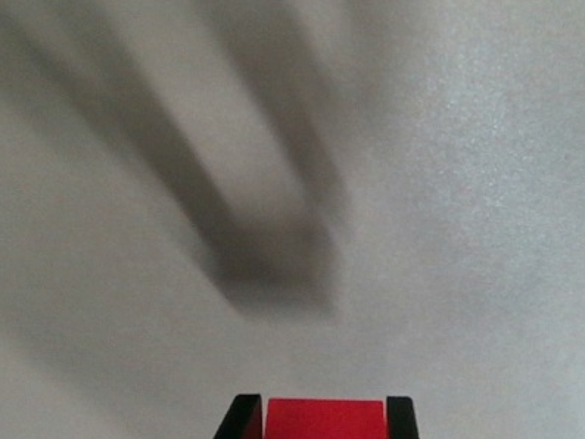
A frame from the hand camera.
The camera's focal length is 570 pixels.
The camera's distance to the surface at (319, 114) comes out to 163 millimeters.
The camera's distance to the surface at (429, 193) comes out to 171 millimeters.
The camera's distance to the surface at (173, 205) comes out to 185 millimeters.
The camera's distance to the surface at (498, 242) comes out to 178 millimeters.
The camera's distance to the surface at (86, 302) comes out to 208 millimeters.
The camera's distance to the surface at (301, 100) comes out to 162 millimeters.
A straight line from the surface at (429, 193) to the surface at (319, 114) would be 41 millimeters long.
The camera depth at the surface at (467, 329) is 202 millimeters.
